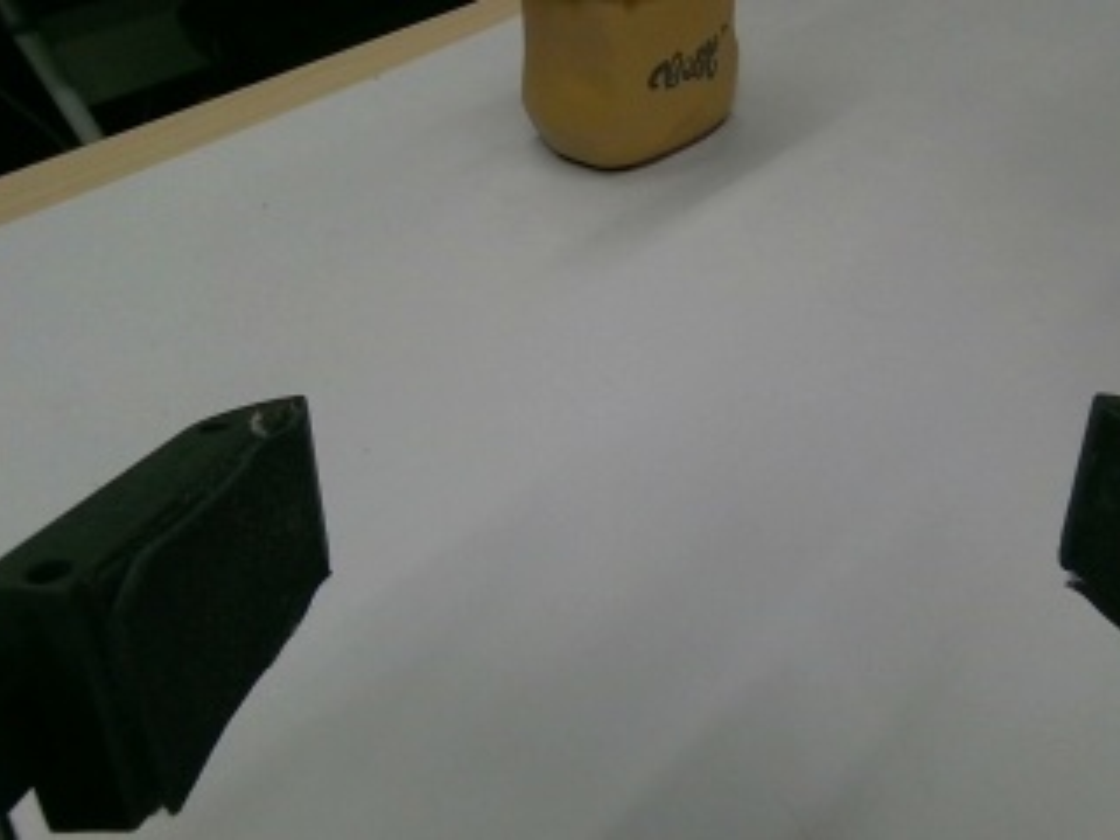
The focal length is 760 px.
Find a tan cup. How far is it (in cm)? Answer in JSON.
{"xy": [631, 61], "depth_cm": 25.8}
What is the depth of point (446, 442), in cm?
19.9
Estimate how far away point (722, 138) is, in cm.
30.1
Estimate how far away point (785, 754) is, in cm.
14.0
